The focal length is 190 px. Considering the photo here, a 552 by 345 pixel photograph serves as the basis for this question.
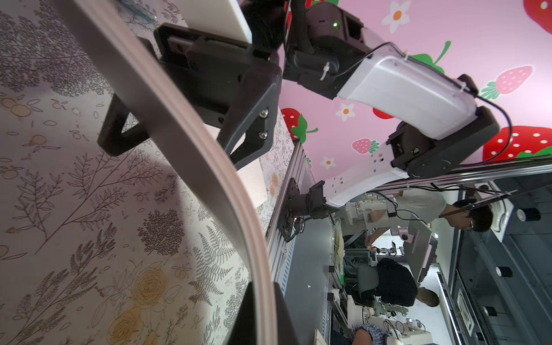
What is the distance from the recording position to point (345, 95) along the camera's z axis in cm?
22.2

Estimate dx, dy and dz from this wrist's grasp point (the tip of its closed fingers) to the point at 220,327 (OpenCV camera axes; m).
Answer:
(-0.074, 0.163, 0.202)

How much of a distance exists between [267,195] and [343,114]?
0.41 m

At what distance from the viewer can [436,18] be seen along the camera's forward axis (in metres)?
0.47

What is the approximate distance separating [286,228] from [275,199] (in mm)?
77

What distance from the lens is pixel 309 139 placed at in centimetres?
76.3

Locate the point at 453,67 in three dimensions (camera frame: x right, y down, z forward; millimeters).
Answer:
(487, -277, 510)

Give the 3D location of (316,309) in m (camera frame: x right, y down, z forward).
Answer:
(0.153, 0.392, 0.620)

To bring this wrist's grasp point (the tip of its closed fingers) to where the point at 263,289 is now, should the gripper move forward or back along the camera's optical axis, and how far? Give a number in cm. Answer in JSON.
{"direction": "back", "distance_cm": 3.2}

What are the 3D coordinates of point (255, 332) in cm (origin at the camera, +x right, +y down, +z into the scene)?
(-0.4, 4.6, 6.2)

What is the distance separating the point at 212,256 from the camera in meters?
0.30

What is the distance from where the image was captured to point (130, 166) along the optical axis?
22.1cm

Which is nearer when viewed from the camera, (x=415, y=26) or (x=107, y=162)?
(x=107, y=162)

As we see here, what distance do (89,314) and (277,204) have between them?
0.41 meters

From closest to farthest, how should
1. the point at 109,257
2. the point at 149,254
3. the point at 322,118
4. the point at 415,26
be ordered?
the point at 109,257
the point at 149,254
the point at 415,26
the point at 322,118

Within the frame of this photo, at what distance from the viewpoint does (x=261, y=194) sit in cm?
45.1

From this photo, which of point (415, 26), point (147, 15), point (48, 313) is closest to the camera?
point (48, 313)

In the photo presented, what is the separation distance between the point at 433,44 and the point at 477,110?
0.37 metres

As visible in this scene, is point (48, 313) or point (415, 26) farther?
point (415, 26)

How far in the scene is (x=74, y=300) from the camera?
16.7 cm

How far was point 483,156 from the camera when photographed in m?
0.61

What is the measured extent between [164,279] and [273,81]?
0.24 meters

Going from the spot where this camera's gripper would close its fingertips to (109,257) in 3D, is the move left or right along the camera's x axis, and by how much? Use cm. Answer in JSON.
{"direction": "left", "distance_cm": 15.9}

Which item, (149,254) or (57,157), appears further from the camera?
(149,254)

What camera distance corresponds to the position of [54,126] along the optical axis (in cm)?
17.2

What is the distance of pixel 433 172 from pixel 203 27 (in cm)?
38.6

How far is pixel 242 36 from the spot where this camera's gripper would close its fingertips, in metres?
0.15
